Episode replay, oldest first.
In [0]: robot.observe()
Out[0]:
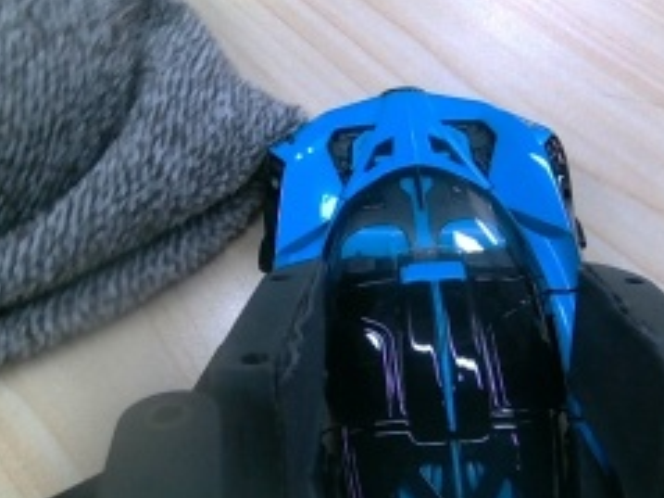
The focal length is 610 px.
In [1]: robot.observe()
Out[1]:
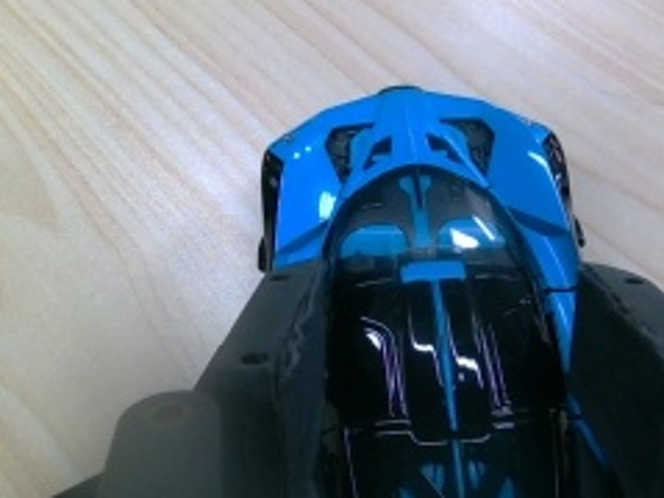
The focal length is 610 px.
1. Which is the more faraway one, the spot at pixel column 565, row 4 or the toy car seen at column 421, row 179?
the spot at pixel column 565, row 4
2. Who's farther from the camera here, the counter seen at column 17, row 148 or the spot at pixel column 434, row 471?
the counter seen at column 17, row 148
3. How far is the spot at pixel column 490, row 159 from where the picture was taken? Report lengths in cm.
11.9 cm
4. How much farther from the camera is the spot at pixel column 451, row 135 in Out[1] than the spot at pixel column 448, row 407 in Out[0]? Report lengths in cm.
4.2 cm
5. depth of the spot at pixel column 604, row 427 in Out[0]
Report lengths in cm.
7.9 cm
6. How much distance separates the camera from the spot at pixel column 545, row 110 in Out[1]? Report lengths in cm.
16.6 cm
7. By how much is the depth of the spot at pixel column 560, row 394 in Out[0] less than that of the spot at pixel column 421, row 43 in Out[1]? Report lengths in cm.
9.6 cm
